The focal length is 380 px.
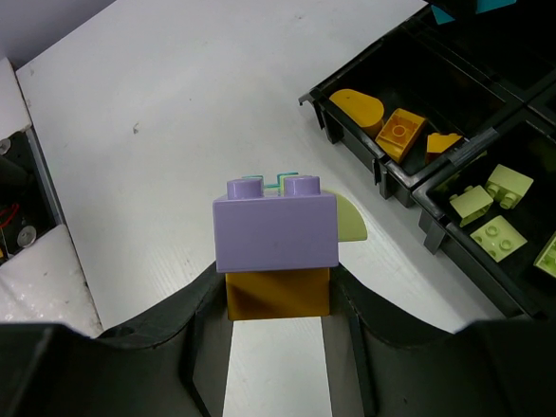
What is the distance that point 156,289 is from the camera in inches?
16.32

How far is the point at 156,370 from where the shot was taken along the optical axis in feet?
0.18

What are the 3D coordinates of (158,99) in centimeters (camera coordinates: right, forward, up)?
(-16.7, 52.3, 15.2)

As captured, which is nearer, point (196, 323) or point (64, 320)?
point (196, 323)

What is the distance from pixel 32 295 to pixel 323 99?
0.42m

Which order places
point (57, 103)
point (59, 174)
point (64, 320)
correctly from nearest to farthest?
point (64, 320), point (59, 174), point (57, 103)

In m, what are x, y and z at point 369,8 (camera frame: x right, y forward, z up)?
(0.120, 0.486, 0.262)

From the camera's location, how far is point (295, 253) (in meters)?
0.10

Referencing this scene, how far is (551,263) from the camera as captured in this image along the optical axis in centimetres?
30.4

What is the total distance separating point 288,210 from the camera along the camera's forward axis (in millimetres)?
96

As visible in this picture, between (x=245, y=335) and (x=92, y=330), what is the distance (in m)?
0.18

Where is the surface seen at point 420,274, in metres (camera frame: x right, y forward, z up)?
(0.134, 0.350, -0.062)

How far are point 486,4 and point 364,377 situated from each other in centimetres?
34.6

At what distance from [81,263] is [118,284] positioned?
0.07 m

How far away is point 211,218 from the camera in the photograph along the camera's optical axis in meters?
0.43

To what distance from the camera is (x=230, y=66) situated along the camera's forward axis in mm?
512

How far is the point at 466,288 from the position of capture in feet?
1.10

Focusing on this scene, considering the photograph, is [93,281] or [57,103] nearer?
[93,281]

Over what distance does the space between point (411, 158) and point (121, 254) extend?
0.35m

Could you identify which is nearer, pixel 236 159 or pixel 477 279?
pixel 477 279

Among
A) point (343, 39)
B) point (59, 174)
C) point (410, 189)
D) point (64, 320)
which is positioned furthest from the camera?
point (59, 174)

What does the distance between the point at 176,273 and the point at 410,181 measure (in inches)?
10.40

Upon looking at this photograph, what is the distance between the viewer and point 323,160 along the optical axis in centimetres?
42.1
